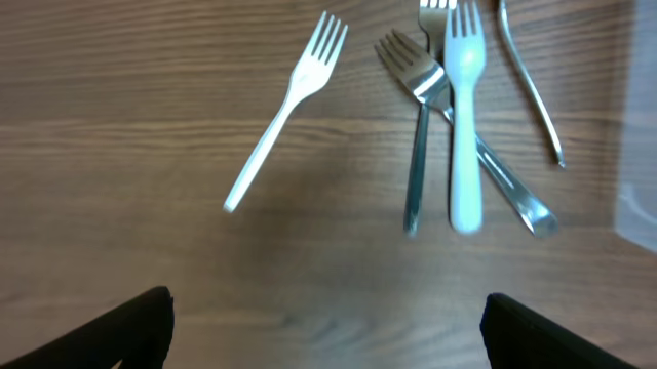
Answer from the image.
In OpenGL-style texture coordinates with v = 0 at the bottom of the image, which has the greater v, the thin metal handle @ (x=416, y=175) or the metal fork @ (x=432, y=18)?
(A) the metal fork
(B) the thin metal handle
A

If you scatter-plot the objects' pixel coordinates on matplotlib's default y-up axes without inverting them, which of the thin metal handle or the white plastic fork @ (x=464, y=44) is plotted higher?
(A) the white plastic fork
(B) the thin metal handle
B

